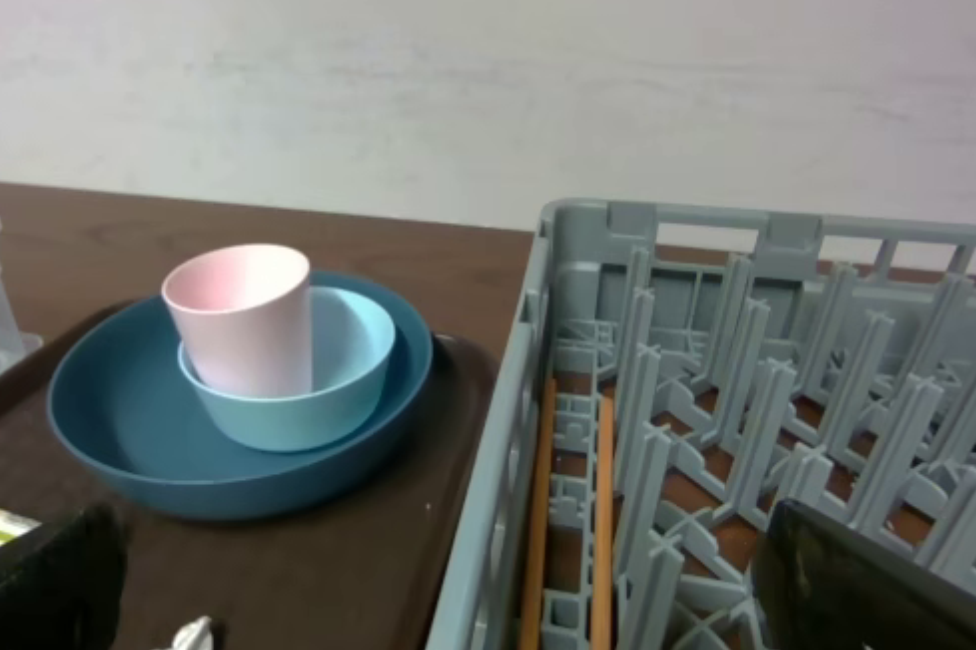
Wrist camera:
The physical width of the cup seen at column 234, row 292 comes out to 6.6 centimetres.
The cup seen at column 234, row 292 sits 35.6 centimetres from the camera.
